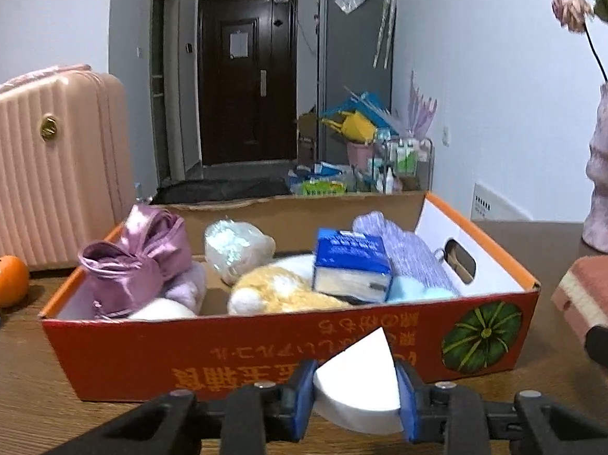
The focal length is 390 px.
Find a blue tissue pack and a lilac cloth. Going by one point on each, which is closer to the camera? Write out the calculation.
Blue tissue pack: pixel (351, 269), depth ≈ 26.0 cm
Lilac cloth: pixel (409, 255), depth ≈ 34.4 cm
Compare the depths: 26.0 < 34.4
Answer: blue tissue pack
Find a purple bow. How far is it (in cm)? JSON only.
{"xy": [129, 271], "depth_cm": 21.5}
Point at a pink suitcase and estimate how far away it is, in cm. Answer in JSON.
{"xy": [36, 161], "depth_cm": 30.6}
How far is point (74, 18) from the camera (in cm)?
165.9
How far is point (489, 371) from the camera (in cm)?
26.3
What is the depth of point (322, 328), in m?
0.21
